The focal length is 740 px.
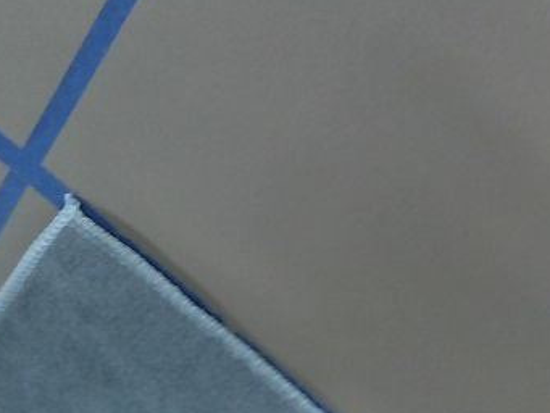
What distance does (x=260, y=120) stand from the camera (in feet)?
0.861

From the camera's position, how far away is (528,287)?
251 mm

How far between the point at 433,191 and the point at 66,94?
14.0 cm

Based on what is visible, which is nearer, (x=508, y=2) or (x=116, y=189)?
(x=508, y=2)

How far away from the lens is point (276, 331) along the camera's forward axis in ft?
0.910

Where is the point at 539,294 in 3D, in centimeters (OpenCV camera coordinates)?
(8.7, 2.9, 25.1)

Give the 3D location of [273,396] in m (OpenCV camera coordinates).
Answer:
(-0.001, 0.071, 0.281)

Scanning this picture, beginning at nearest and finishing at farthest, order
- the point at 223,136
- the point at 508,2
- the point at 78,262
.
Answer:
the point at 508,2 → the point at 223,136 → the point at 78,262

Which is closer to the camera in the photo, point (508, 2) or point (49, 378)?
point (508, 2)

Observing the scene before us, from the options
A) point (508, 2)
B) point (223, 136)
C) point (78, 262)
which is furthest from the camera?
point (78, 262)

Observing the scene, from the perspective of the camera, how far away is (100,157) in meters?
0.282

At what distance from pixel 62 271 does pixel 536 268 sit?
0.175 meters

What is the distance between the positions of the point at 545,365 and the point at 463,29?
4.51 inches

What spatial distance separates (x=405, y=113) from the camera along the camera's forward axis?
0.820 feet

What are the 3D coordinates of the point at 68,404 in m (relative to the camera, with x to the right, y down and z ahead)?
(-0.086, 0.082, 0.309)

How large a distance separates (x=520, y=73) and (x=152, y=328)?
0.161m

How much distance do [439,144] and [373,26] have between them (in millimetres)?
45

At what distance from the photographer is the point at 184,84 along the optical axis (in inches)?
10.52

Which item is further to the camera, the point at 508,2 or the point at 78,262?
the point at 78,262

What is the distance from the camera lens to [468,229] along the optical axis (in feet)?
0.826

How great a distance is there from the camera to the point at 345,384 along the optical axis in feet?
0.901

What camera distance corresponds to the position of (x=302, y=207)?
0.265m
